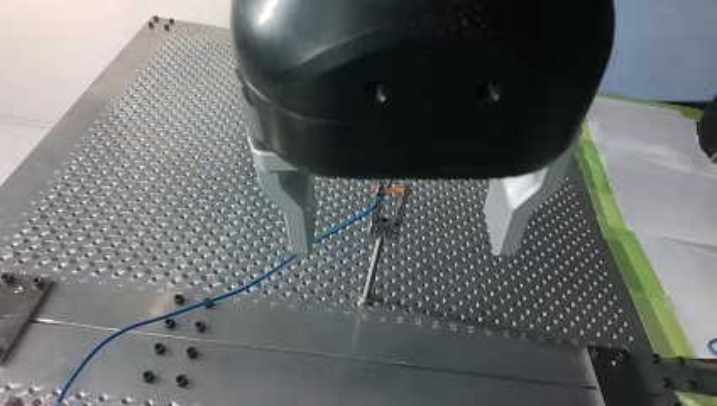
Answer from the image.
Comparing pixel 567,364 with pixel 602,109, the nearer to the camera is pixel 567,364.
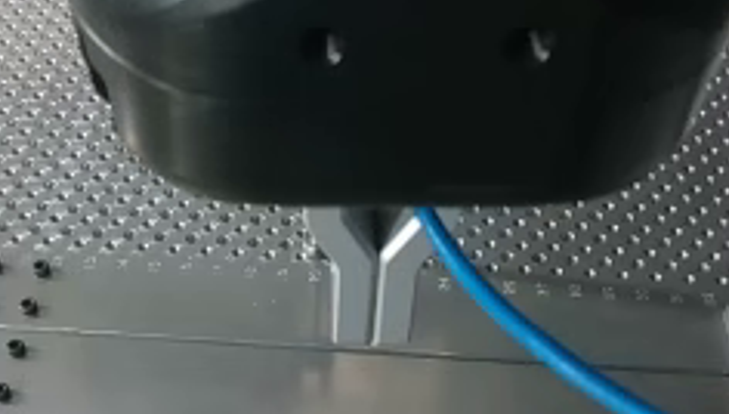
Comparing pixel 50,298 with pixel 721,81, the nearer to the camera is pixel 50,298.
